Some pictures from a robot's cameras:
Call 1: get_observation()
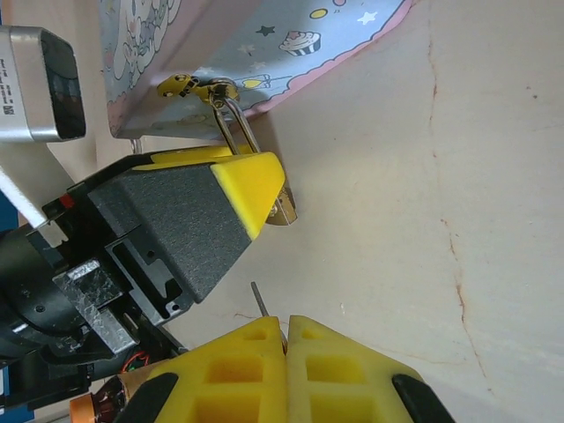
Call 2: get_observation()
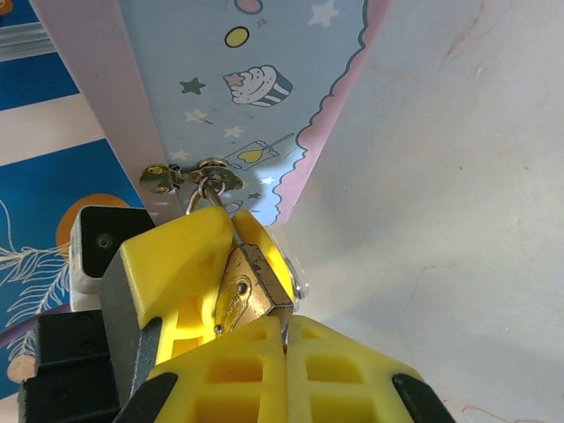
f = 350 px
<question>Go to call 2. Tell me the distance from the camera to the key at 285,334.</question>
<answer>around 3.2 inches</answer>
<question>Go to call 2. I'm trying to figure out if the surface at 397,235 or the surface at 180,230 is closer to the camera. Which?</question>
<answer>the surface at 180,230</answer>
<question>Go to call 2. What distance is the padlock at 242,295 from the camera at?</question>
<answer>around 4.0 inches</answer>
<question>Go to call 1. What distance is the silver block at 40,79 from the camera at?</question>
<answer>around 5.1 inches</answer>
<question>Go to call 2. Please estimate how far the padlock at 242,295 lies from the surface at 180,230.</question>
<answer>around 1.2 inches</answer>
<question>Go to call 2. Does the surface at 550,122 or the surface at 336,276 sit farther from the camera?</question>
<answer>the surface at 336,276</answer>
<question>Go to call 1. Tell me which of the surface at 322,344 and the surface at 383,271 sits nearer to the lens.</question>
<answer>the surface at 322,344</answer>
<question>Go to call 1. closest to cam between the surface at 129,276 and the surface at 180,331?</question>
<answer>the surface at 129,276</answer>
